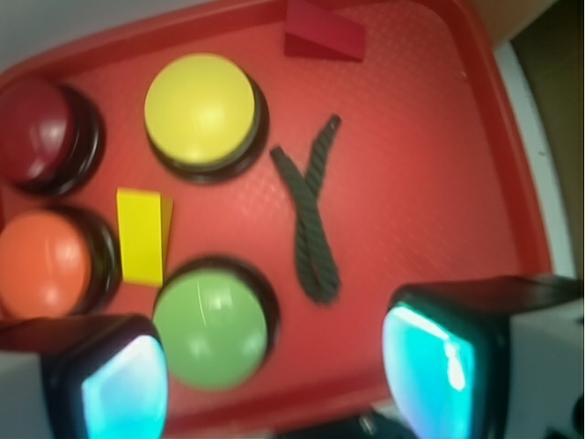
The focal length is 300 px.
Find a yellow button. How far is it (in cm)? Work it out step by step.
Pixel: (201, 111)
Edge pixels: (165, 154), (233, 63)
Span in the image = √((233 - 165)² + (154 - 63)²) = 114 px
Actual span ≈ 7.4 cm
Depth = focal length · actual span / span in the image = 300 · 7.4 / 114 = 19.5 cm
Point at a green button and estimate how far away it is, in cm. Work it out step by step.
Pixel: (212, 324)
Edge pixels: (192, 271), (232, 386)
Span in the image = √((232 - 192)² + (386 - 271)²) = 122 px
Actual span ≈ 7.6 cm
Depth = focal length · actual span / span in the image = 300 · 7.6 / 122 = 18.7 cm
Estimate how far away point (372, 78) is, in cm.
22.5
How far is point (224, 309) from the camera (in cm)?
18.5
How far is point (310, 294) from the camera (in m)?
0.205
